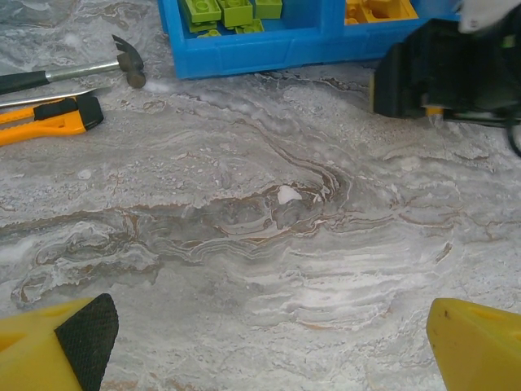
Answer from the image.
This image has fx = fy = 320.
planar end effector move to the bright blue plastic divided bin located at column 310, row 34: right: 2 inches, up: 3 inches
the bright blue plastic divided bin depth value: 12 inches
